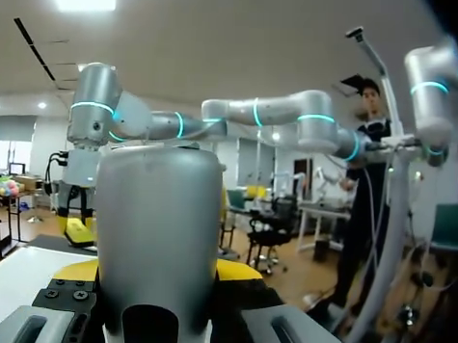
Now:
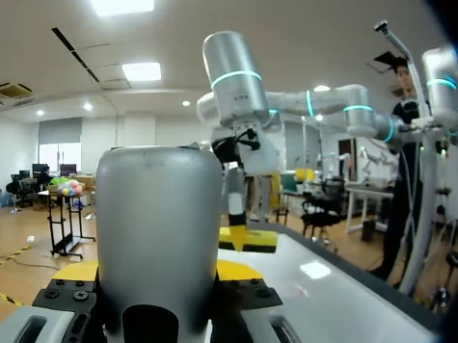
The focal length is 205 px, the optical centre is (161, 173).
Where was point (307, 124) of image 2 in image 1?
[262, 142]
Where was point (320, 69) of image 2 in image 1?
[282, 88]
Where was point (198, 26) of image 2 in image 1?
[158, 31]
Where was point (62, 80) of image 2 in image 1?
[19, 74]
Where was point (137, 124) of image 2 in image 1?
hidden
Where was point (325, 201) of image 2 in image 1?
[274, 220]
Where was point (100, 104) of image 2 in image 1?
[54, 104]
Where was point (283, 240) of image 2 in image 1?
hidden
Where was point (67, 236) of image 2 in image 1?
[5, 238]
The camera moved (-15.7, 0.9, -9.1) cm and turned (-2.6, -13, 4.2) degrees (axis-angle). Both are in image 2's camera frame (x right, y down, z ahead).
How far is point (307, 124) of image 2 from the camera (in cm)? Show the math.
Same point in image 1: (262, 142)
Lens distortion: too large to triangulate
Depth by eye: about 404.8 cm
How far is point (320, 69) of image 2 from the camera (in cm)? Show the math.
Same point in image 1: (282, 88)
Lens distortion: too large to triangulate
Depth by eye: about 229.4 cm
